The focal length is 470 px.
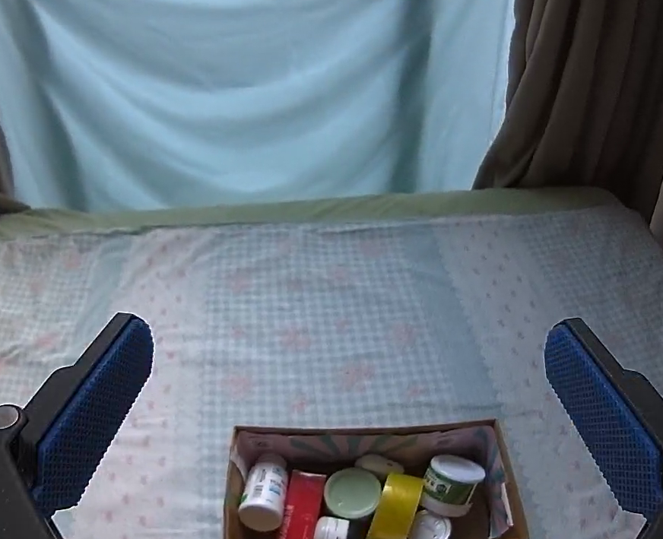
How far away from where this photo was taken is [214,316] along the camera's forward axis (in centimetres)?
76.0

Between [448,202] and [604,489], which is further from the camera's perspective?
[448,202]

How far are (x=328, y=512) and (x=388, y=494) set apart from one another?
0.09m

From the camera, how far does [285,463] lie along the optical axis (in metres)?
0.56

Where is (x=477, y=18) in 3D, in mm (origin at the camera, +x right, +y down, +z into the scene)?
(339, -568, 926)

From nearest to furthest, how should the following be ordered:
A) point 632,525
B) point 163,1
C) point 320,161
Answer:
1. point 632,525
2. point 163,1
3. point 320,161

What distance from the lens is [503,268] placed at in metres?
0.83

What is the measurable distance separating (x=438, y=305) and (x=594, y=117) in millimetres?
592

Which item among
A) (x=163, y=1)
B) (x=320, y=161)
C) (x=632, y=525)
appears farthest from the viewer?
(x=320, y=161)

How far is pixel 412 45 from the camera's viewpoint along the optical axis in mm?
968

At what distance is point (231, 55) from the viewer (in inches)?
37.29

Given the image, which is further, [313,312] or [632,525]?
[313,312]

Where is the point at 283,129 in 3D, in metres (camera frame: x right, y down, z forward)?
(-0.118, -0.334, 1.086)

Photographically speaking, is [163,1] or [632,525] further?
[163,1]

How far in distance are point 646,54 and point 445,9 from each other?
0.49m

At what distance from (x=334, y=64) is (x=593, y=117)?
61.3 centimetres

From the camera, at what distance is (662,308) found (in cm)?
72.6

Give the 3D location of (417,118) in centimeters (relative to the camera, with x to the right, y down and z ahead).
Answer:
(21.4, -37.1, 109.9)

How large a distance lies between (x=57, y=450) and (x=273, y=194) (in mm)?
1165

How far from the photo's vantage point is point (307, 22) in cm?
91.2

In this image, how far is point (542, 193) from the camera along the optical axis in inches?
39.01

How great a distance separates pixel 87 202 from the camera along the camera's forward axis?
46.47 inches

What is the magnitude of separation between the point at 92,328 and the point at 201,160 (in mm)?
555
